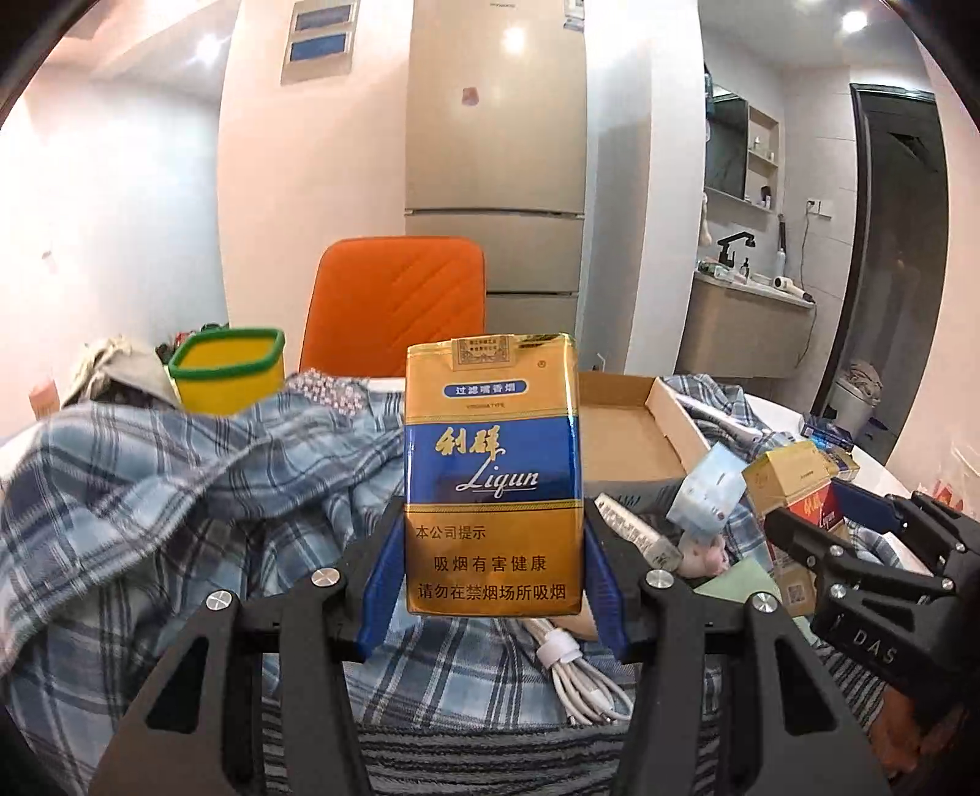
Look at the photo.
Quick one: the blue plaid cloth seen at (267, 493) or the yellow bin, which is farther out from the camera?
yellow bin
What's the gold-and-blue cigarette pack's width (inches)? Number only.
2.0
Is it the cardboard box seen at (791, 476) or the fridge that's farther from the camera?
fridge
